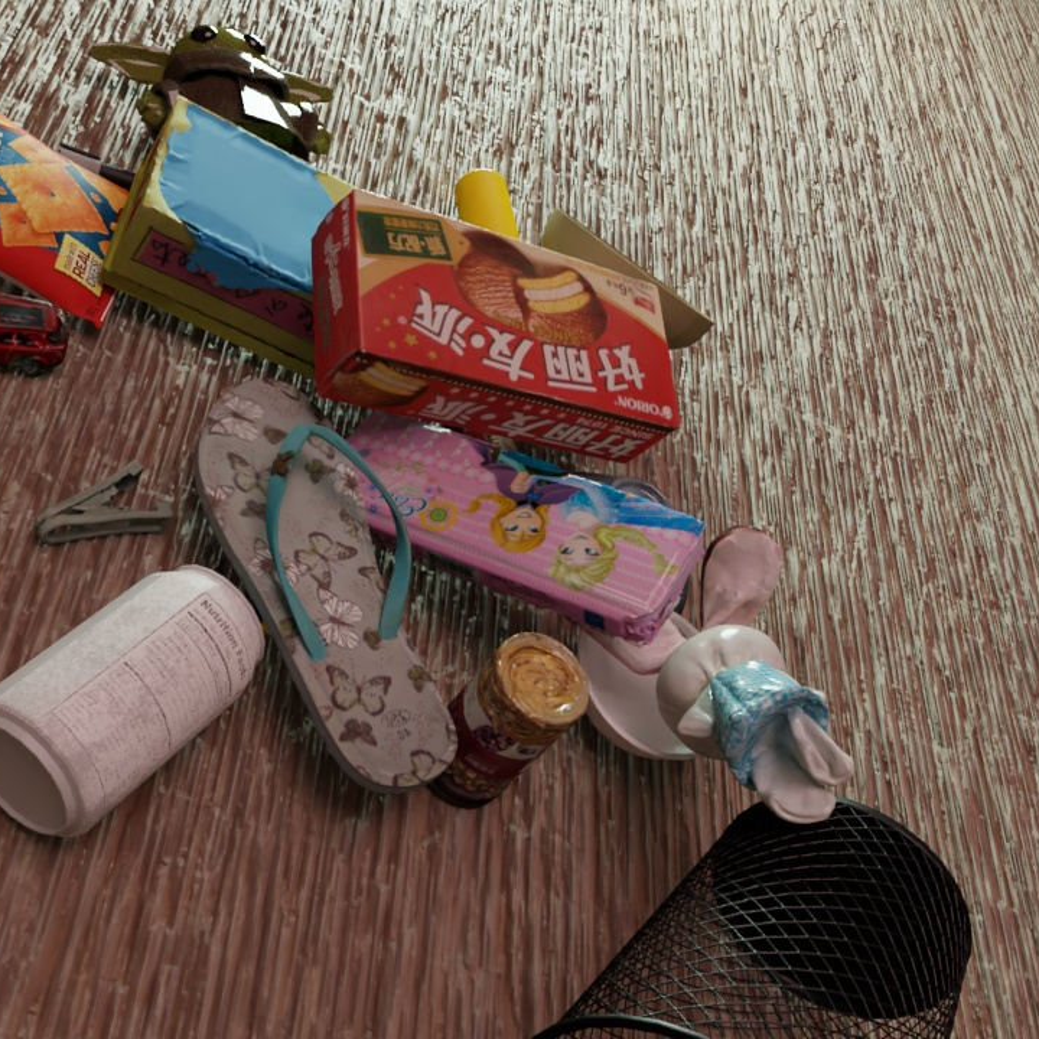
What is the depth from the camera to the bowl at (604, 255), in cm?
102.7
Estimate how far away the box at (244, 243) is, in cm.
86.6
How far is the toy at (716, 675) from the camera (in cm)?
75.0
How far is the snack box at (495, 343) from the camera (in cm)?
83.1
